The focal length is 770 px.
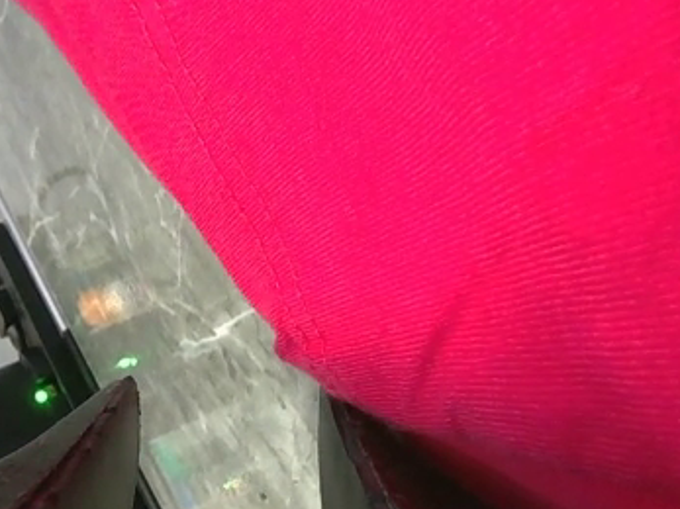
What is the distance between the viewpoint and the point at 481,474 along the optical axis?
0.308 ft

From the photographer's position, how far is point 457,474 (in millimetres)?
96

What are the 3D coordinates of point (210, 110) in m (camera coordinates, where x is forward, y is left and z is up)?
(0.113, 0.019, 0.021)

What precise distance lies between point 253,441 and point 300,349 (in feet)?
0.275

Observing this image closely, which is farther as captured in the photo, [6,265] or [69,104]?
[6,265]

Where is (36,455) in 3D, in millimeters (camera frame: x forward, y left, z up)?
(99, 41, -27)

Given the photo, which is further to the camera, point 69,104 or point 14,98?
point 14,98

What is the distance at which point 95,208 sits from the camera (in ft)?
0.802

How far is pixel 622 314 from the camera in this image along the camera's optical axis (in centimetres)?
6.6

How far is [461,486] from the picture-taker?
0.307 feet

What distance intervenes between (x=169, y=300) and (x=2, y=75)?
139 mm

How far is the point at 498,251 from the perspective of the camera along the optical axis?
7.6cm

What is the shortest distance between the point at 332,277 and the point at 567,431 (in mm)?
38

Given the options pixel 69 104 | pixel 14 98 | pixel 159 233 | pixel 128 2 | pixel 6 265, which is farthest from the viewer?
pixel 6 265

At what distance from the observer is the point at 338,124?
0.305 ft

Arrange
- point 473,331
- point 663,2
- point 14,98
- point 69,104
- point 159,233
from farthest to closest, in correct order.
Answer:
point 14,98
point 69,104
point 159,233
point 473,331
point 663,2

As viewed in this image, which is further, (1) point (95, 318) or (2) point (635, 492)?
(1) point (95, 318)

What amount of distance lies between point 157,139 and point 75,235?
16.3 centimetres

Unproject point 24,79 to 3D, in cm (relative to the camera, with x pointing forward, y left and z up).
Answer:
(26.5, 11.1, 6.2)

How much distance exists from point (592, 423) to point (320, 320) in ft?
0.146

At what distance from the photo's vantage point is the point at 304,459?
0.171 meters

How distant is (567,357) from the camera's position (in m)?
0.072
